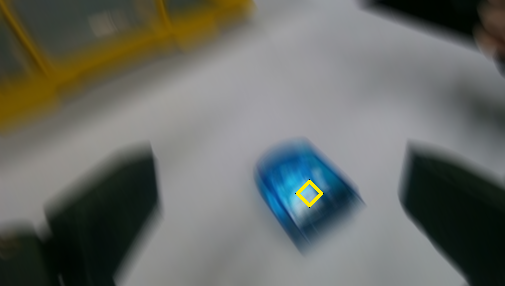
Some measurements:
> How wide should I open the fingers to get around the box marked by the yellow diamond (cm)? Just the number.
5
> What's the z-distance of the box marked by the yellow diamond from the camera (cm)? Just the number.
17
